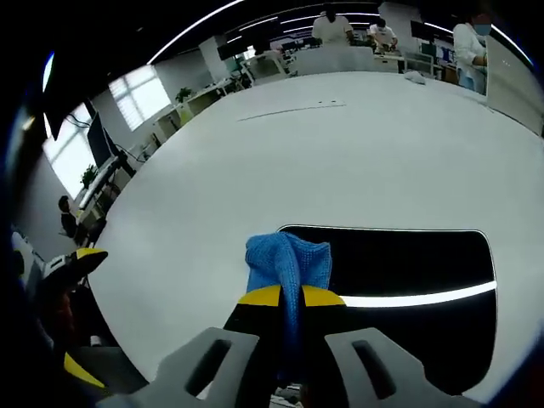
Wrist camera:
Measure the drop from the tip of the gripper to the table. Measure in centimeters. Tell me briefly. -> The drop is 1.5 cm.
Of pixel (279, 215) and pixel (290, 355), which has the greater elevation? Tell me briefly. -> It's pixel (290, 355).
